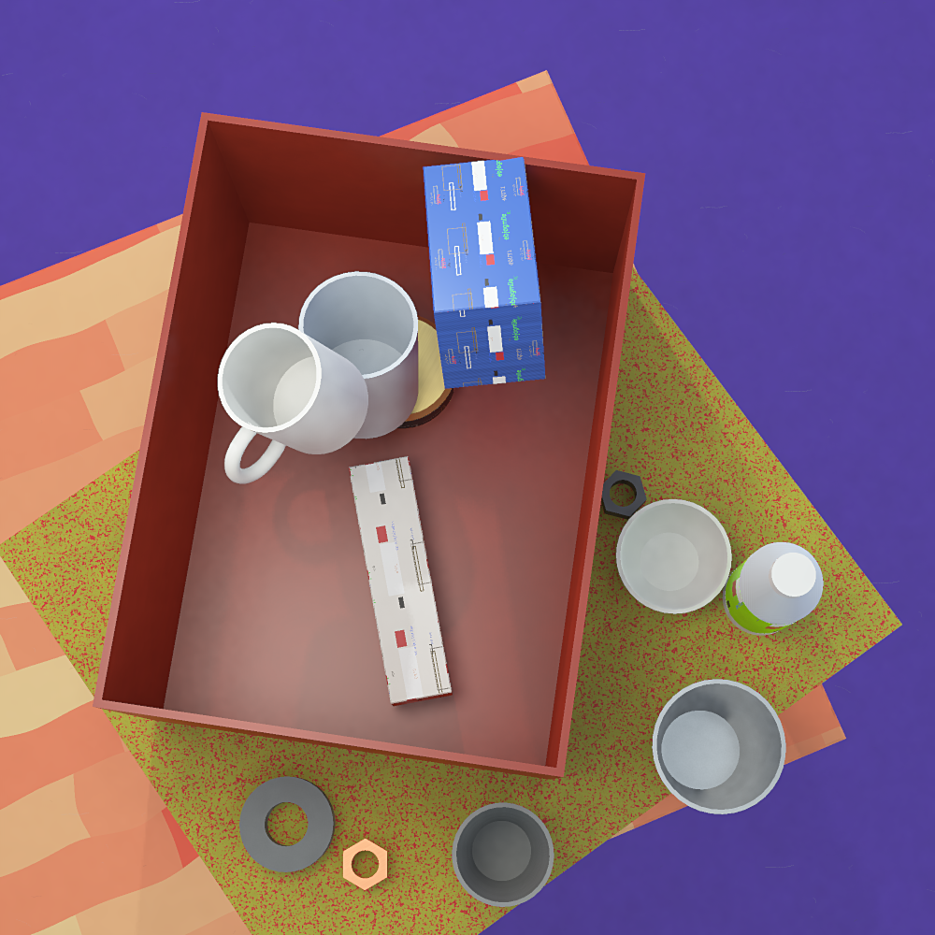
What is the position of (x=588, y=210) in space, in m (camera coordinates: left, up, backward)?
(-0.086, 0.182, -1.257)

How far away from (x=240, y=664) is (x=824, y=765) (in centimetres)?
108.8

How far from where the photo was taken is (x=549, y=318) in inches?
54.65

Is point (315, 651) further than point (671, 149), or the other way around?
point (671, 149)

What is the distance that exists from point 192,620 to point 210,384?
179 millimetres

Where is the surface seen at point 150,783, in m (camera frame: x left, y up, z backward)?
(0.238, -0.236, -1.329)

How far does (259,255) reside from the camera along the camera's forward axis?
1399 millimetres

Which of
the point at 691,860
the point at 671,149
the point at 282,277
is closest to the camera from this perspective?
the point at 282,277

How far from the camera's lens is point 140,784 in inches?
52.33

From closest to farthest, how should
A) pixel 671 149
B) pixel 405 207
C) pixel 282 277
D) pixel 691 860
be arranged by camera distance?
1. pixel 405 207
2. pixel 282 277
3. pixel 691 860
4. pixel 671 149

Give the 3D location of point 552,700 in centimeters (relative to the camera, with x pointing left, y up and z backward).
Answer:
(-6.4, -17.5, -133.5)

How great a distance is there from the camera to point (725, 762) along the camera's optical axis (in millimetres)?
1325

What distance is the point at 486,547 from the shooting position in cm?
135.6

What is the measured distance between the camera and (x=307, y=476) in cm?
136.7

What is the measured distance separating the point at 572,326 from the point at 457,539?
0.624ft

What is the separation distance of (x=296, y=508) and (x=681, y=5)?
1.291 meters

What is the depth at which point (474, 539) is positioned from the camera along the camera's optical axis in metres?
1.357

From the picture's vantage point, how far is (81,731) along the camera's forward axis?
1.337m

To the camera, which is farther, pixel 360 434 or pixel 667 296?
pixel 667 296

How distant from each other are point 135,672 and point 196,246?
0.294 m

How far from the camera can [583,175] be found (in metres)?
1.188

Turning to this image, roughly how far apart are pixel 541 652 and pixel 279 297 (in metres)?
0.344
